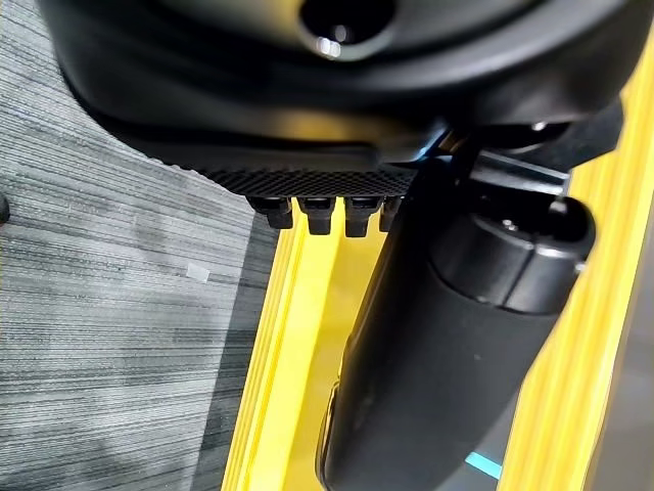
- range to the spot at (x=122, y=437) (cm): 54
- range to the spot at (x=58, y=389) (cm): 48
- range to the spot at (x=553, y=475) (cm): 24
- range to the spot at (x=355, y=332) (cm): 10
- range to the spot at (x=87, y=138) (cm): 47
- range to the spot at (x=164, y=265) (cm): 56
